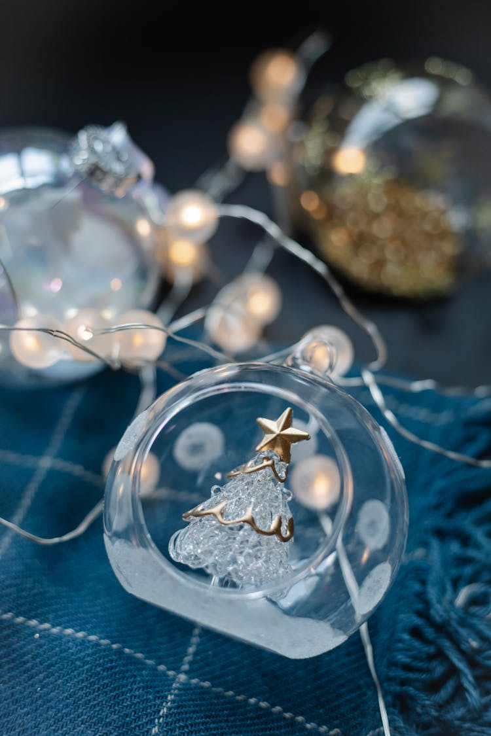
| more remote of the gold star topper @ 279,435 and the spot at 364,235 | spot at 364,235 |
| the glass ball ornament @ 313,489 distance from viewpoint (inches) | 13.5 |
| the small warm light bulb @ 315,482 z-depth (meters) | 0.343 |
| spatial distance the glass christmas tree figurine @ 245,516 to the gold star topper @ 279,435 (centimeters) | 2.3 |
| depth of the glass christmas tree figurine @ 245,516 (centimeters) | 31.7 |
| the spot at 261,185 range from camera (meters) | 0.497 |
